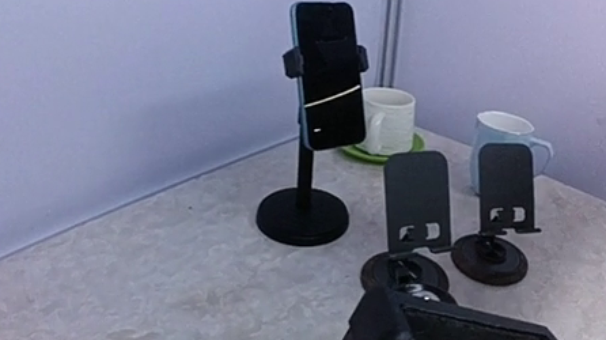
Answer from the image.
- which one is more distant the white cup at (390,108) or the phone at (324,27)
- the white cup
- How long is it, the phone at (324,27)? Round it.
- 14 centimetres
